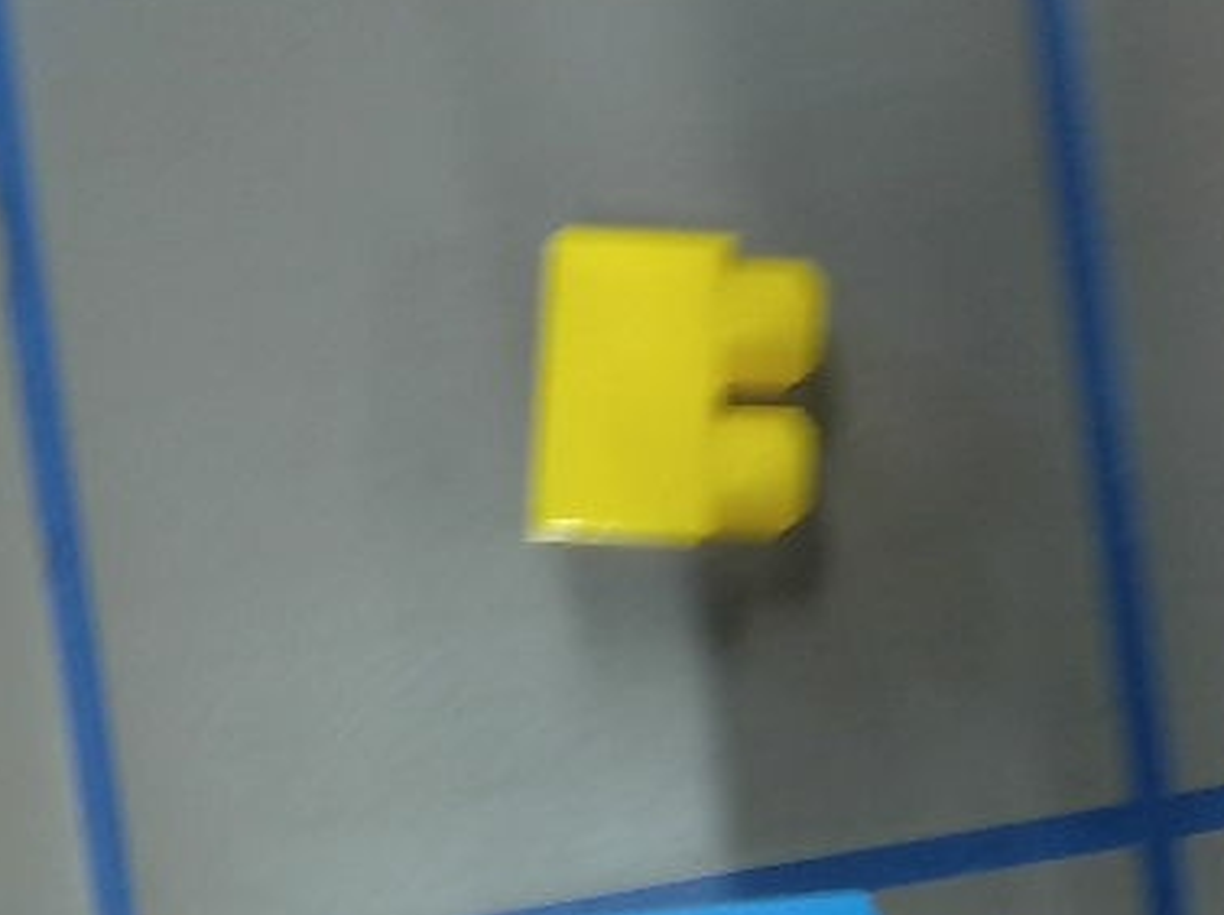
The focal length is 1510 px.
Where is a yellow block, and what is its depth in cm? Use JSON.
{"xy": [670, 332], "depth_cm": 28.9}
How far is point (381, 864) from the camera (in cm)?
31.6
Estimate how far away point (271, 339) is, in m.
0.31
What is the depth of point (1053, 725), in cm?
31.1
